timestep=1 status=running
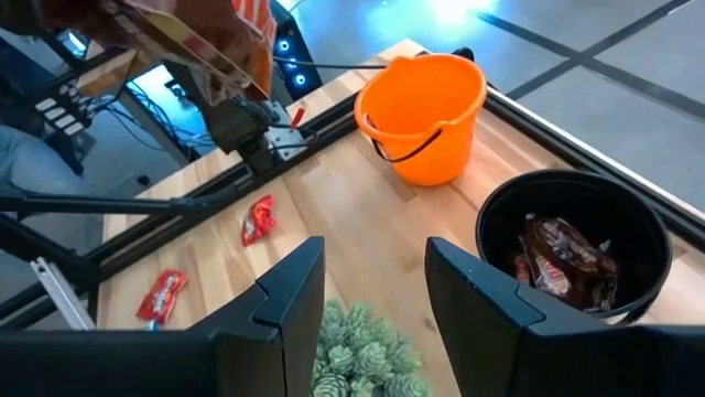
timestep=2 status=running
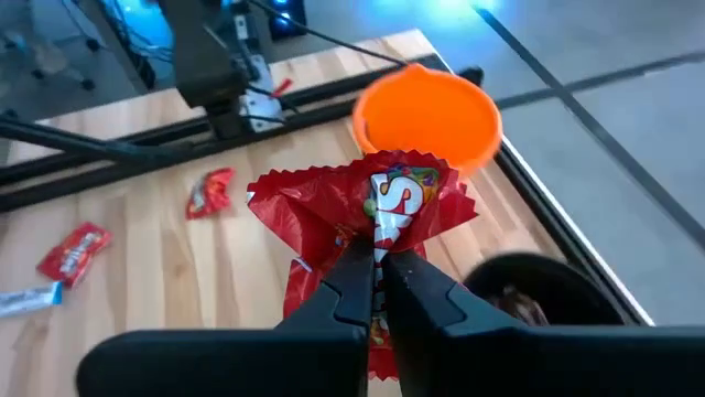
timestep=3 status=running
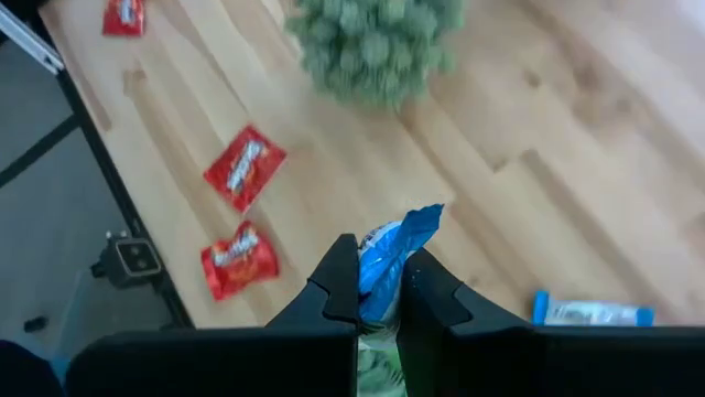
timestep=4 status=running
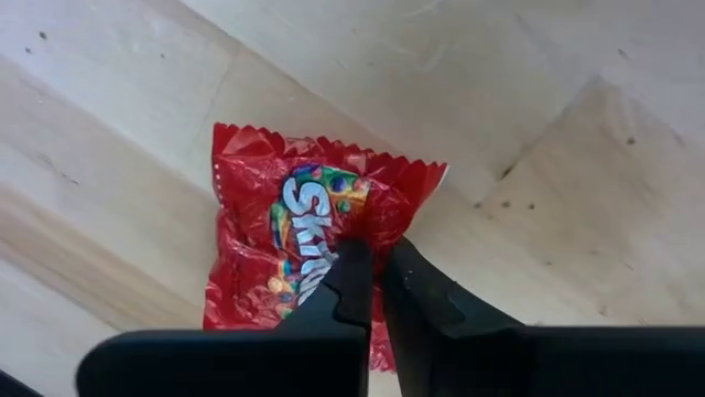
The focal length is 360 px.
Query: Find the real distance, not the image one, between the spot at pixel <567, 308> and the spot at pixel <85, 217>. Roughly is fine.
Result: 0.14 meters
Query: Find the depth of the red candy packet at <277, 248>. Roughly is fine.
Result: 0.09 meters
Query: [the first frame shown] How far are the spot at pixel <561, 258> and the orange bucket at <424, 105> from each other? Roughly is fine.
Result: 0.29 meters
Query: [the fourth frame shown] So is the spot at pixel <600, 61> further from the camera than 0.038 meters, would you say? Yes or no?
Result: yes
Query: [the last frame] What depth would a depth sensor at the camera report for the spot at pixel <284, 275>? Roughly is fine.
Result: 0.09 meters
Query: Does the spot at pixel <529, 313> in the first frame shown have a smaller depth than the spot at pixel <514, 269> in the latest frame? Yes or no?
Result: yes
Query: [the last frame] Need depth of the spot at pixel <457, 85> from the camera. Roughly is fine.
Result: 0.08 meters
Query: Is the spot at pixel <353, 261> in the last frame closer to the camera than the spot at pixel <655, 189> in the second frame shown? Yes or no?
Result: yes
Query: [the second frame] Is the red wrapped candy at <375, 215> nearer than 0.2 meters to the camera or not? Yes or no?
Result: yes
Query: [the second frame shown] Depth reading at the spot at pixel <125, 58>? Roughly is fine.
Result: 1.41 meters
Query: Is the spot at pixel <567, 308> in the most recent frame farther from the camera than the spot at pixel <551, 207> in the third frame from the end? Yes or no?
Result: no
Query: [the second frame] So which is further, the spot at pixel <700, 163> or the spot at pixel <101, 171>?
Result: the spot at pixel <700, 163>
